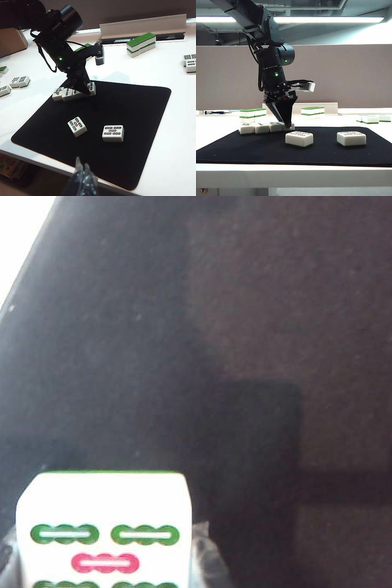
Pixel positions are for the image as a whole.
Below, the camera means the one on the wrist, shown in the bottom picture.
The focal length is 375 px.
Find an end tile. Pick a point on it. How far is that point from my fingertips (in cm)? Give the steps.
Where the fingertips would meet: pixel (106, 546), depth: about 9.5 cm
End tile: pixel (104, 543), depth: about 9.2 cm
Forward = object depth - fingertip depth = 9.2 - 9.5 = -0.3 cm
Right of the fingertips: about 0.0 cm
Down from the fingertips: about -0.2 cm
Distance = sqrt(forward^2 + right^2 + down^2) = sqrt((-0.3)^2 + 0.0^2 + (-0.2)^2) = 0.4 cm
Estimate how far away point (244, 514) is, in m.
0.113
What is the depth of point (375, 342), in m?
0.103
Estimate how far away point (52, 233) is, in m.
0.102
